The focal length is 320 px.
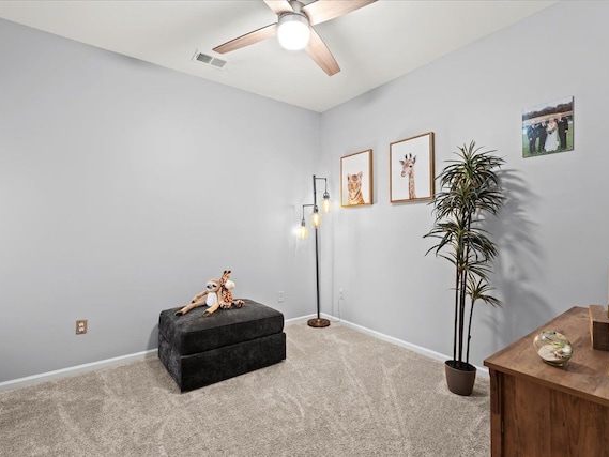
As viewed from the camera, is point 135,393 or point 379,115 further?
point 379,115

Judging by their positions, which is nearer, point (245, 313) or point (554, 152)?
point (554, 152)

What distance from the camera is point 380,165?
349cm

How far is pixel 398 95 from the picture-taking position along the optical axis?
326cm

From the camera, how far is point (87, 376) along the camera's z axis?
8.53 ft

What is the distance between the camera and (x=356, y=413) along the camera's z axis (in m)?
2.06

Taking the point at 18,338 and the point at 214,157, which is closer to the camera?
the point at 18,338

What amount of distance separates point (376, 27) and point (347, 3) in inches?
28.9

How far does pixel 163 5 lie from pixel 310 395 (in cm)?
293

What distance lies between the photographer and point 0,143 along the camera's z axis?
238cm

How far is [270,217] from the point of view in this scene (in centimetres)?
382

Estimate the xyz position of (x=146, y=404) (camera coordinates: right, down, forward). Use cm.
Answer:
(-107, 119, 218)

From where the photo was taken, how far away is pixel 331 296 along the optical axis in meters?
4.12

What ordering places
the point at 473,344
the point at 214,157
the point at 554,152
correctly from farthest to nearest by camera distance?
the point at 214,157 → the point at 473,344 → the point at 554,152

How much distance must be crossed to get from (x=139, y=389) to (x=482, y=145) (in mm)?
3265

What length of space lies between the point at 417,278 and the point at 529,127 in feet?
5.01

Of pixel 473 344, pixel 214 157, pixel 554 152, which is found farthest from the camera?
pixel 214 157

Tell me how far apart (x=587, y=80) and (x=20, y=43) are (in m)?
4.02

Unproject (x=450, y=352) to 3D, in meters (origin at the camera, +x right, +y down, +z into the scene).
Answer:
(1.28, 1.09, 2.82)

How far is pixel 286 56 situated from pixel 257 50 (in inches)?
10.3

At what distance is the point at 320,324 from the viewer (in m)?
3.80

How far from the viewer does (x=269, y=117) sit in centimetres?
382

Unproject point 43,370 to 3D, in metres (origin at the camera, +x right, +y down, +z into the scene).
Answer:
(-2.05, 1.11, 2.52)
